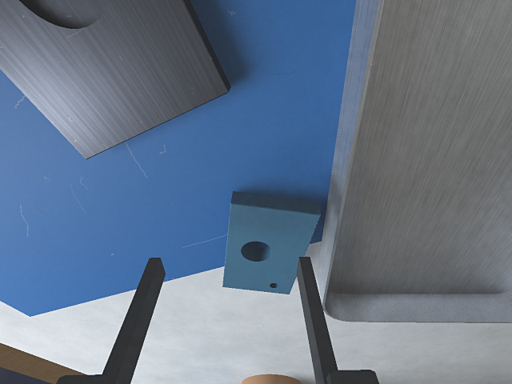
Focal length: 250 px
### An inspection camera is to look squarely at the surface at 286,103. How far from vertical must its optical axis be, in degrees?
0

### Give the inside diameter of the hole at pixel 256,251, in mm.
21

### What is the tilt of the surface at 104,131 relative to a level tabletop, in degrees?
0

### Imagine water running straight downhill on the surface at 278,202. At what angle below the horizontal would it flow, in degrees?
90

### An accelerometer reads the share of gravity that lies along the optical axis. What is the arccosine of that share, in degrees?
37

